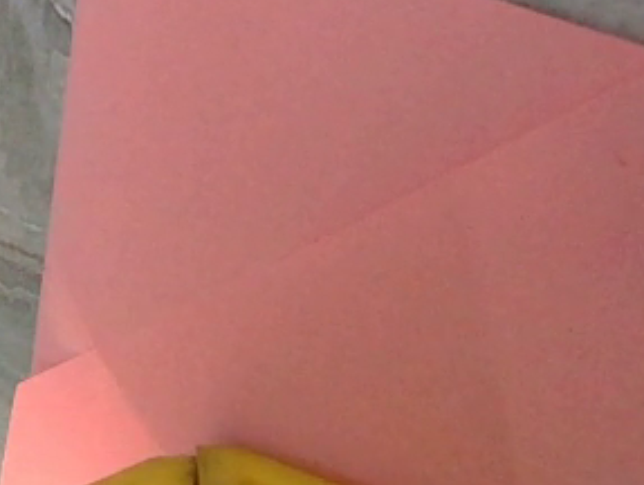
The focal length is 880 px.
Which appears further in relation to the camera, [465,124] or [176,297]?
[176,297]

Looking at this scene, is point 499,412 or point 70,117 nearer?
point 499,412

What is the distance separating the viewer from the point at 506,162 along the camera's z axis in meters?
0.070

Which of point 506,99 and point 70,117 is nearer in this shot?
point 506,99

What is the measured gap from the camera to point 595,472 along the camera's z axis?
7.1cm

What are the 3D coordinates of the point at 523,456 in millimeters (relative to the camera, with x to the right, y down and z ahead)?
(16, 17, 75)

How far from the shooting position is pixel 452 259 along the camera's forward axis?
0.075 meters

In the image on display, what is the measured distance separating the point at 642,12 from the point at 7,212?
83mm

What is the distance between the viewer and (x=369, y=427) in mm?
83

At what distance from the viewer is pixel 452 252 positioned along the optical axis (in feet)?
0.245

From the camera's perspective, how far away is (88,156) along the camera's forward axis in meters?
0.101

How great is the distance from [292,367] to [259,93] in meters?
0.027

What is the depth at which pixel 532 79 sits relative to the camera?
68 mm

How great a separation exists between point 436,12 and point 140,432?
0.060 m

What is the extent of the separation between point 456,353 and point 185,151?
35mm

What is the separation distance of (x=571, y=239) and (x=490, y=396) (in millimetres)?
15

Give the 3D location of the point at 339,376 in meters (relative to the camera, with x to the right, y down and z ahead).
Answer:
(0.001, 0.012, 0.084)

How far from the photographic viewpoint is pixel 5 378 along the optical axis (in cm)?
12.3

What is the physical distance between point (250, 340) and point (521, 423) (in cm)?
2.8

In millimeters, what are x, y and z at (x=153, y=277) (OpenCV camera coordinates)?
(-19, 4, 98)

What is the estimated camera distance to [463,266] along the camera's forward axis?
0.074 meters
